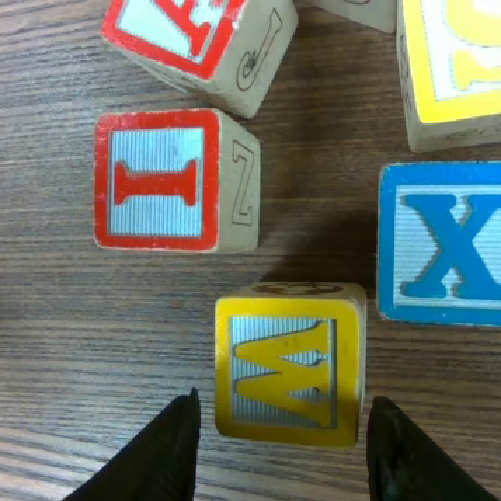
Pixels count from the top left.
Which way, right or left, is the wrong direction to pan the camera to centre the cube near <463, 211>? left
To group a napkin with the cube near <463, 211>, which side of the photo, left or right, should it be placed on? right
